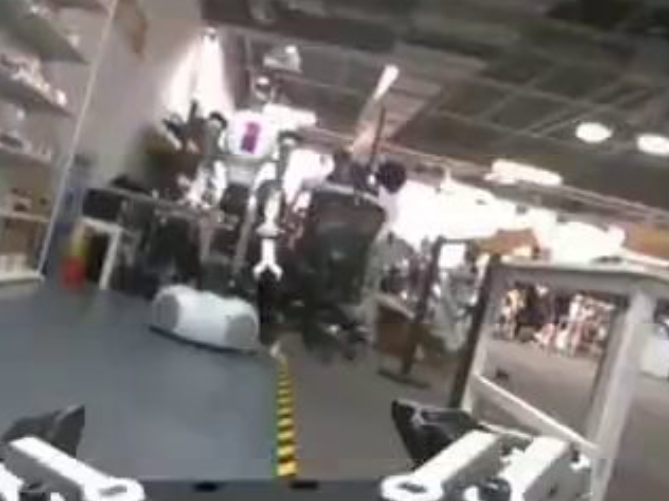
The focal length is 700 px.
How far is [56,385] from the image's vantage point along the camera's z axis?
2.312 meters

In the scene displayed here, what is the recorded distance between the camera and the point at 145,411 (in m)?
2.286

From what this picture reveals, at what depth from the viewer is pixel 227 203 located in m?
4.352

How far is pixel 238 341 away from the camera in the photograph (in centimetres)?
423.6

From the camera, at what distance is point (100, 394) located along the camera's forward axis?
92.47 inches

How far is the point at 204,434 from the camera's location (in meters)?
2.220
